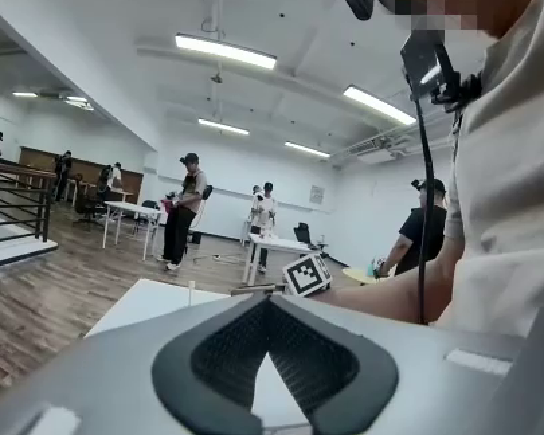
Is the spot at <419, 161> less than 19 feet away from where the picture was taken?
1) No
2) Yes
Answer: 2)
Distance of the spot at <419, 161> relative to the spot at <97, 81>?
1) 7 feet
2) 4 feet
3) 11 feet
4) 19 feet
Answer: 4)
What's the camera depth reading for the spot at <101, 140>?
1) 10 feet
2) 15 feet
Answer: 2)
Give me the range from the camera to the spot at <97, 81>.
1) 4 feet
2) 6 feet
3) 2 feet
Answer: 2)
